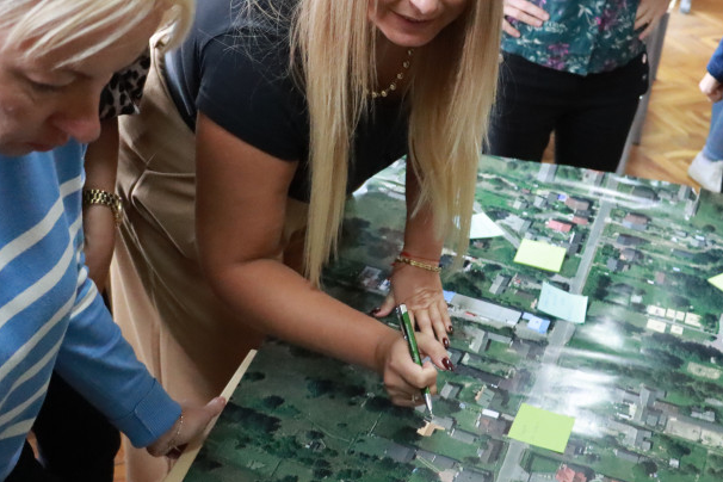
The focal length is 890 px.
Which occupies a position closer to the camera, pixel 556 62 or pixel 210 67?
pixel 210 67

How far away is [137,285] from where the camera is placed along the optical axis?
1.62 m

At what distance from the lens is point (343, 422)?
3.93 feet

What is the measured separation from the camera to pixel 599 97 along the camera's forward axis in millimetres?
2019

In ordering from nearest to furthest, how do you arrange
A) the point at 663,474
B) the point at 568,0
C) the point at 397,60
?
the point at 663,474 < the point at 397,60 < the point at 568,0

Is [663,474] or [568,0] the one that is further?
[568,0]

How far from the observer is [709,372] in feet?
4.33

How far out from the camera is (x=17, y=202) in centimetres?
91

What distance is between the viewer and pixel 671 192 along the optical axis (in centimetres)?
173

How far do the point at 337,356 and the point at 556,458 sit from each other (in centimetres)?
34

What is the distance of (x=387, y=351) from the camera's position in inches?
48.4

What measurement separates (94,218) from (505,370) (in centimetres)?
68

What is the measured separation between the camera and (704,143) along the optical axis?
3749 mm

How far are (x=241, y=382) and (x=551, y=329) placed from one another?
49 cm

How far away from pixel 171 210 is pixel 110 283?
32 centimetres

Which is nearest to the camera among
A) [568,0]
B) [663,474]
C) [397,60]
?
[663,474]

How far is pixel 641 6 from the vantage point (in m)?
2.05

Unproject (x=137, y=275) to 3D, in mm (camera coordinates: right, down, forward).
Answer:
(-397, 61, 1603)

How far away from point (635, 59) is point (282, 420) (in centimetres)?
129

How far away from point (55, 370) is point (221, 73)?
0.46m

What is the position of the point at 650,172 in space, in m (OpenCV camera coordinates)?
(1.14, -0.27, 3.49)

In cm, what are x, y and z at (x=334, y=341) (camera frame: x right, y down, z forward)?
(-4, 14, 127)
